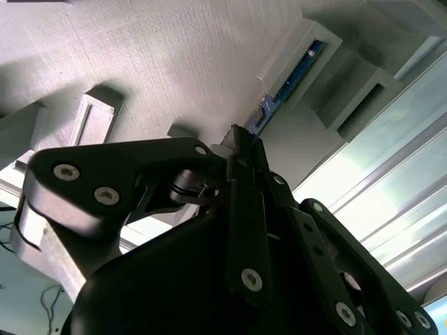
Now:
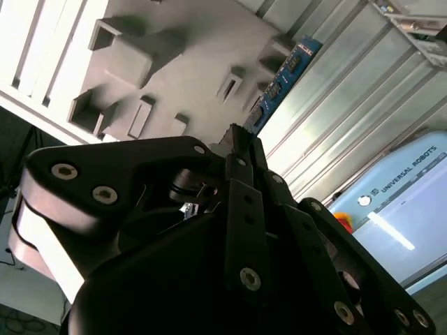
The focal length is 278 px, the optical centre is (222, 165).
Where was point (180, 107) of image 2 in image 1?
[178, 110]
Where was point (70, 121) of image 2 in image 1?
out of view
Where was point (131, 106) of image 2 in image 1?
[72, 108]
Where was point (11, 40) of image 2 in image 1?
out of view
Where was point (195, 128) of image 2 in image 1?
hidden
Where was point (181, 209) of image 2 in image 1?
moved
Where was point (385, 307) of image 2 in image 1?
on the gripper
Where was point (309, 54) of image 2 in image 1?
moved
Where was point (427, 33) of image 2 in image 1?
out of view
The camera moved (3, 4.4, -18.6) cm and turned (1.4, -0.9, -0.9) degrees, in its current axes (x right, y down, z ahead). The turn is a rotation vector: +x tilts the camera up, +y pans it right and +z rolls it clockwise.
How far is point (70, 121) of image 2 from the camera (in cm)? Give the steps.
Match in image 1: out of view, so can't triangulate
Depth by eye ≈ 32.1 cm
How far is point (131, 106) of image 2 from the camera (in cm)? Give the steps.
Match in image 1: (72, 108)
Lens distortion: small
With the camera's turn undone = (72, 108) rotated by (-1.4, 0.9, 0.9) degrees = (79, 113)
Shift in x = 79 − 131 = -52 px
Pixels from centre = 79 − 222 = -143 px
Depth = (focal length × move right − pixels from centre × move ahead) ÷ shift = (278 × 3 − (-143) × (-18.6)) ÷ (-52) = (834 − 2659.8) ÷ (-52) = -1825.8 ÷ (-52) = 35.1 cm
